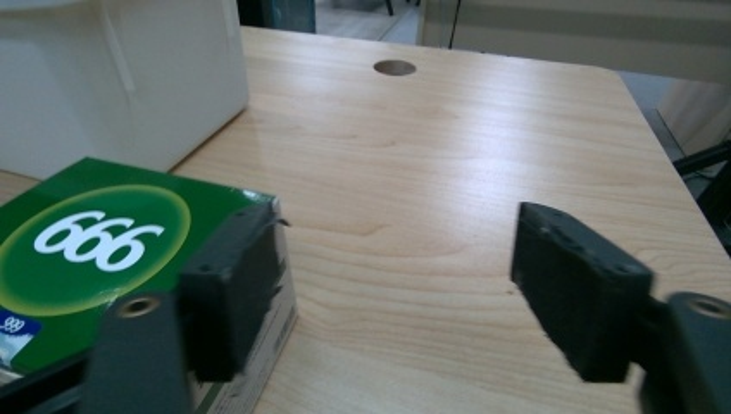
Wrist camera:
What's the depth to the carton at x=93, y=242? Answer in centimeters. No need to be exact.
Somewhere near 11 cm.
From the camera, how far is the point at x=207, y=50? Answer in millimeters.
Close to 264 mm.
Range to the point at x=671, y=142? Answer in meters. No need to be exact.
1.62 m.
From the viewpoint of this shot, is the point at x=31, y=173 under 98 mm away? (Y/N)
N
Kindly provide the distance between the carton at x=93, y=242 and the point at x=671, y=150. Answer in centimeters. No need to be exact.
Somewhere around 201 cm.
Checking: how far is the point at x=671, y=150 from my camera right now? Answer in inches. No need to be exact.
Roughly 62 in.
